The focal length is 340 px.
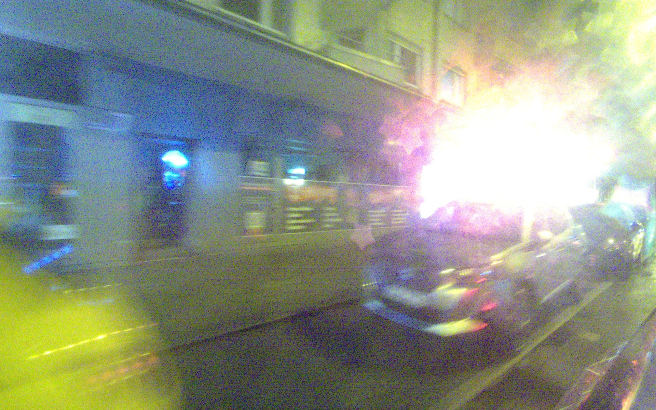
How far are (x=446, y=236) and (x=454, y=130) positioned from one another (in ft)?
28.3

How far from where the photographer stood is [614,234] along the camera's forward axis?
6.71 m

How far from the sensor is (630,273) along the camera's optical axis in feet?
22.0

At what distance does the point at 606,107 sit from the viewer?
4544 cm

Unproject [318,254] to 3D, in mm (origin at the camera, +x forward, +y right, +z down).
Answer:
(7470, -120, 1121)

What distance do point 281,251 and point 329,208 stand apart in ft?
6.38

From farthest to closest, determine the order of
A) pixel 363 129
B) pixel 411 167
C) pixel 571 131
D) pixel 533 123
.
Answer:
pixel 571 131, pixel 533 123, pixel 411 167, pixel 363 129

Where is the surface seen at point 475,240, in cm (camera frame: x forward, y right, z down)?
(376, 168, 42)

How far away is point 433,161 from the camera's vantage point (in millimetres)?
11929

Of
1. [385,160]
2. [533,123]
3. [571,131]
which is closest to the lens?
[385,160]

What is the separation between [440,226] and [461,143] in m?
9.18

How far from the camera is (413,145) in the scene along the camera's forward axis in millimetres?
11170

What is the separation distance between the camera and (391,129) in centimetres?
1038

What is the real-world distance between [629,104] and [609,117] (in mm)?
15857

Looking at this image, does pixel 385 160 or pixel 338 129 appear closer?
pixel 338 129

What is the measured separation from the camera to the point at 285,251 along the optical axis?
7552 millimetres

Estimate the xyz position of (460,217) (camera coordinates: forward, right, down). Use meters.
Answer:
(5.46, 2.20, 0.25)

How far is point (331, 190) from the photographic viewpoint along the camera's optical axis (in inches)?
350

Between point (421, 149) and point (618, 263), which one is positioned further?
point (421, 149)

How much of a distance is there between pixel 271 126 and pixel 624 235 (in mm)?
7464

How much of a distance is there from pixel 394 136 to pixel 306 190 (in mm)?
3803

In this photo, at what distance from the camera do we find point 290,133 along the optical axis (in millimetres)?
7960
